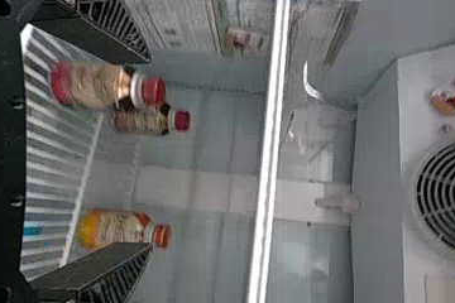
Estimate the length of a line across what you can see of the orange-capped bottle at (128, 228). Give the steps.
Actual span ~ 13.6 cm
Edge pixels: (78, 228), (169, 228)
Span in the image = 169 - 78 = 91 px
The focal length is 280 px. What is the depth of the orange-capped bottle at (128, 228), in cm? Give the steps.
Distance = focal length * actual span / span in the image = 280 * 13.6 / 91 = 41.8 cm
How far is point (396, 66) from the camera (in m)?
0.447
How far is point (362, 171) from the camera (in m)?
0.537
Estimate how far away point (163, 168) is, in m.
0.600
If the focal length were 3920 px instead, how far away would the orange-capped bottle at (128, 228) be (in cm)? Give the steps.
Distance = focal length * actual span / span in the image = 3920 * 13.6 / 91 = 585.8 cm
